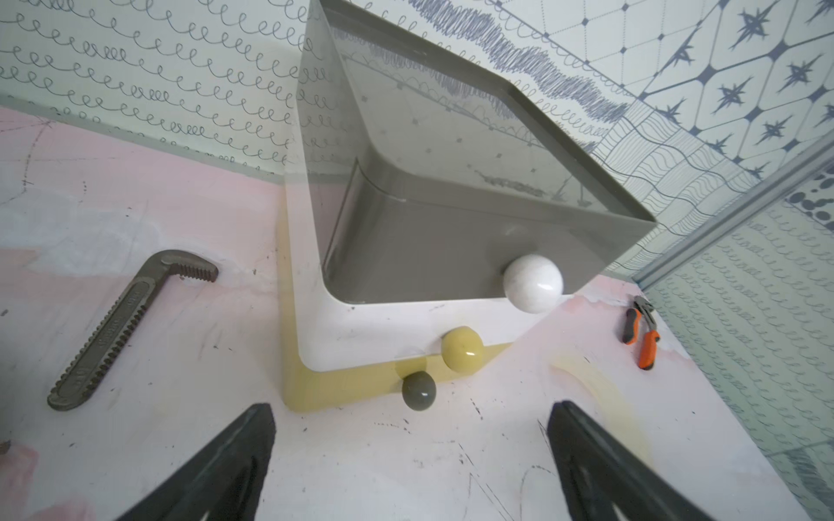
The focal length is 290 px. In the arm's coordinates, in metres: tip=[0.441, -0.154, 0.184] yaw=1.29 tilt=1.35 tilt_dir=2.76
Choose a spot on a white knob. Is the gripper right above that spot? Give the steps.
White knob: at (534, 285)
Where the gripper would land: below the picture
Offset right in the picture ≈ 0.056 m
Offset up in the picture ≈ 0.059 m
Picture right, in the arm's axes = (cos(yaw), sin(yaw)) = (cos(1.29), sin(1.29)) = (0.277, 0.961)
Picture up, in the arm's axes = (-sin(yaw), cos(yaw)) = (-0.961, 0.277)
Move = offset right × picture right + offset up × picture up = 0.056 × (0.277, 0.961) + 0.059 × (-0.961, 0.277) = (-0.041, 0.070) m
New position = tip + move = (0.441, -0.154) + (-0.041, 0.070) = (0.400, -0.084) m
Distance to move = √((-0.041)² + 0.070²) = 0.081 m
Lined up (within 0.02 m)? 0.081 ≥ 0.02, so no
